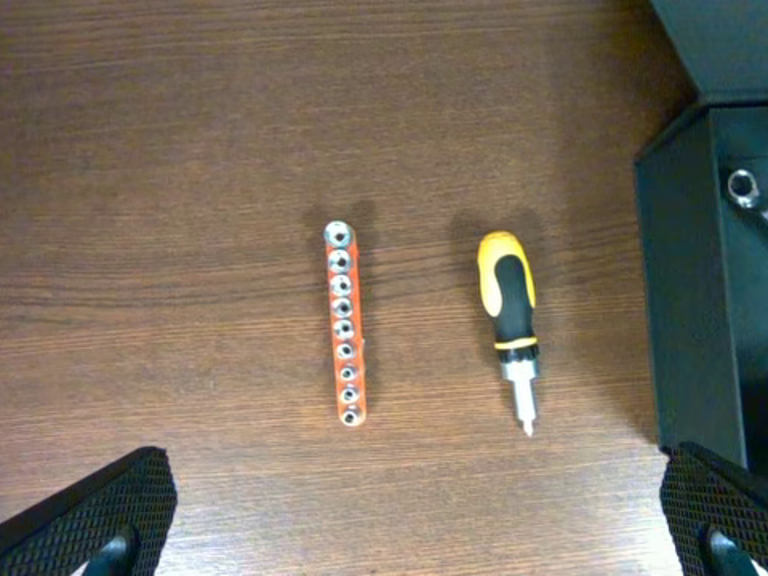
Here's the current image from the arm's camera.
Is the screwdriver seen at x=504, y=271 within 0.04 m of the gripper's line of approach?
=> No
what's the side-to-side gap from the fingers to the wrench
=> 0.201 m to the right
Along the tool's pointing axis, how far past the tip is the screwdriver?
=> 0.195 m
What's the camera's distance to the wrench?
=> 0.316 m
